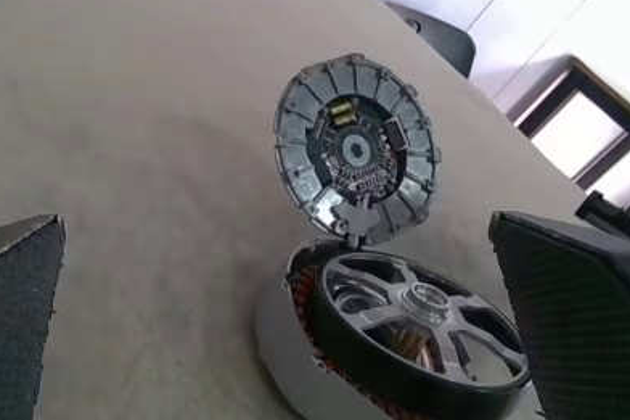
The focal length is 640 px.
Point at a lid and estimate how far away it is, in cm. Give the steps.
Pixel: (357, 152)
Opposite edges: (326, 61), (385, 238)
Size in the image = √((385 - 326)² + (238 - 61)²) = 187 px
Real size ≈ 8.0 cm
Depth = focal length × real size / size in the image = 640 × 8.0 / 187 = 27.4 cm
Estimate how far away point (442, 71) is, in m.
0.741
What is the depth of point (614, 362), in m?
0.073
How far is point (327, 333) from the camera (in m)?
0.206
